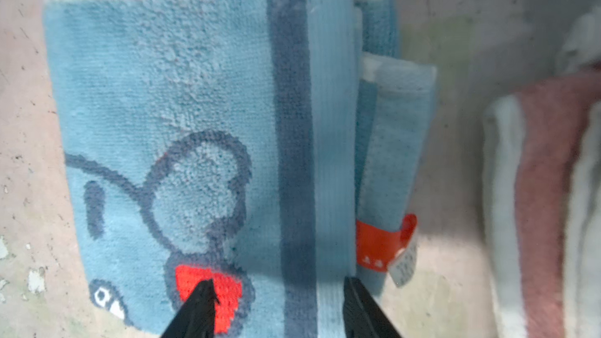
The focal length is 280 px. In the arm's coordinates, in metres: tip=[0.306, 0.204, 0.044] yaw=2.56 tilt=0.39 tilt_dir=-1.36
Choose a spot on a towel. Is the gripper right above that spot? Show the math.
Towel: at (202, 58)
Going straight down, the gripper lands at: (273, 290)
Gap right in the image ≈ -0.022 m
Gap up in the image ≈ 0.072 m
Image right, in the arm's axes = (cos(yaw), sin(yaw)) = (cos(2.56), sin(2.56)) = (-0.836, 0.549)
Image up, in the arm's axes = (-sin(yaw), cos(yaw)) = (-0.549, -0.836)
Move = gap right × image right + gap up × image up = -0.022 × (-0.836, 0.549) + 0.072 × (-0.549, -0.836) = (-0.021, -0.072) m
Goal = tip + move = (0.306, 0.204) + (-0.021, -0.072) = (0.285, 0.132) m
Length of the move = √((-0.021)² + (-0.072)²) = 0.075 m
Lined up (within 0.02 m)? 0.075 ≥ 0.02, so no
